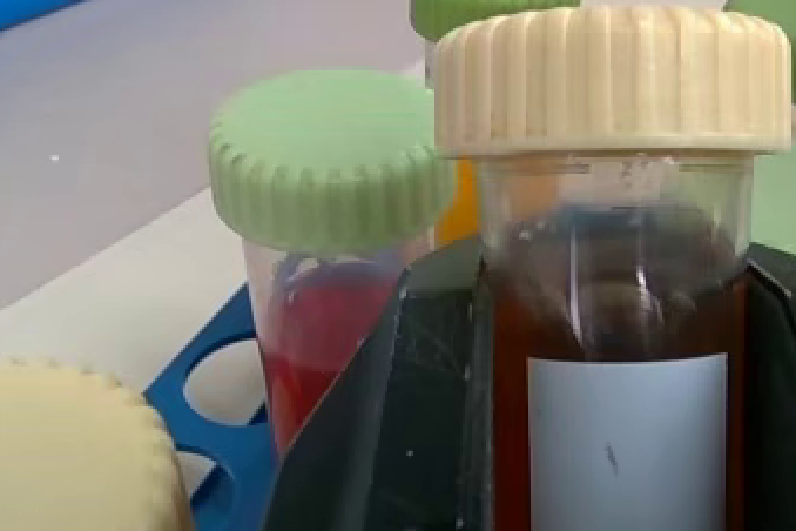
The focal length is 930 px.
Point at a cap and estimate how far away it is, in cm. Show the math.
Pixel: (327, 167)
Edges: (210, 162), (440, 162)
Size in pixels = 440 - 210 = 230 px
True size ≈ 3.2 cm
Depth = focal length * true size / size in pixels = 930 * 3.2 / 230 = 12.9 cm
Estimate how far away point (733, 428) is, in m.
0.08
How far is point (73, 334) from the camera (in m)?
0.25
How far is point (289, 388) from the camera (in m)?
0.14
